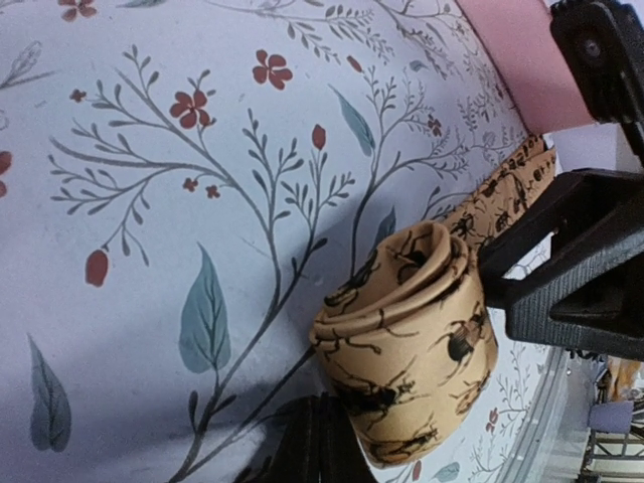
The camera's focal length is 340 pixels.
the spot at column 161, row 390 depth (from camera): 2.8 in
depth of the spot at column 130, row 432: 2.5 in
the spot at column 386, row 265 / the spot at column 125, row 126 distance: 3.2 in
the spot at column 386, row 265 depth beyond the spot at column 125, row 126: 0.9 in
